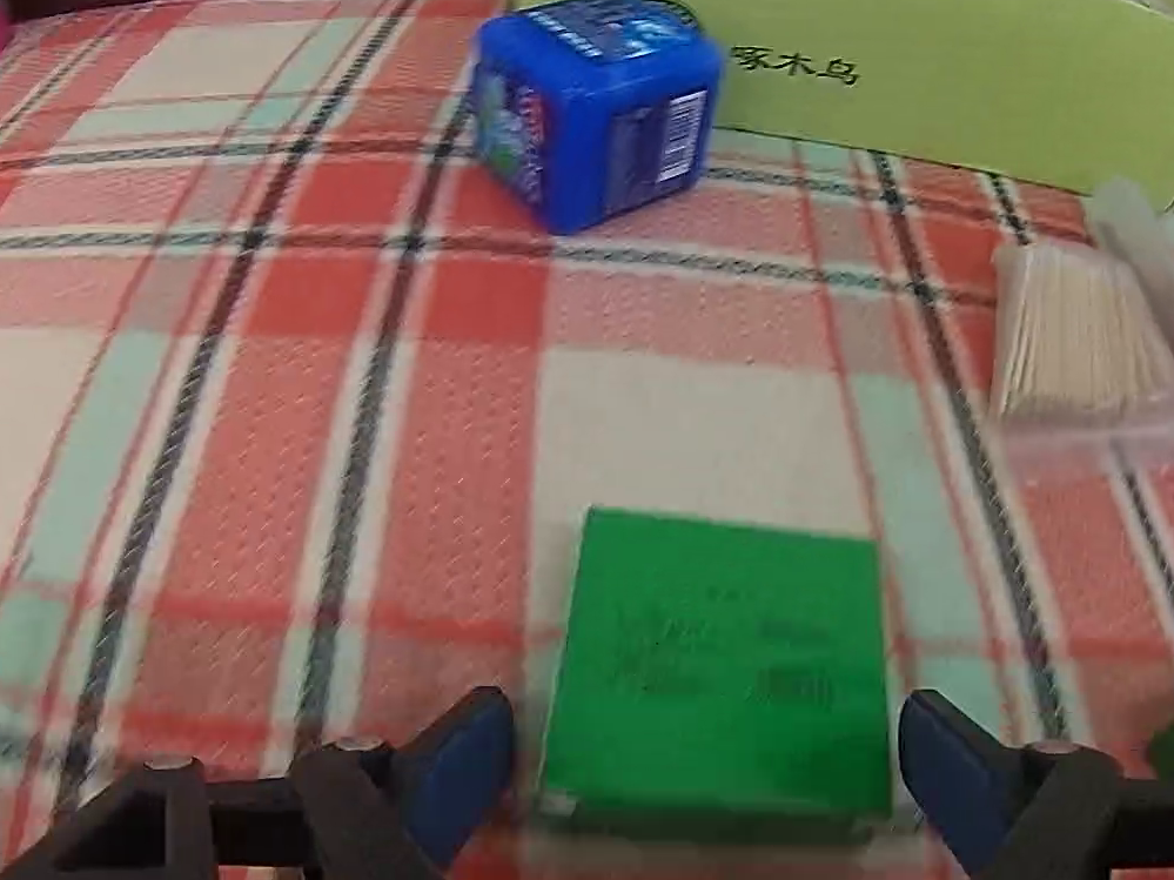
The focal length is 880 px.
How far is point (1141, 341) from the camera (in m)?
0.24
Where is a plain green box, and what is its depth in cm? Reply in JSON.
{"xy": [718, 663], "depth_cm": 14.5}
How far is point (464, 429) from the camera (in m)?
0.20
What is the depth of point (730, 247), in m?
0.26
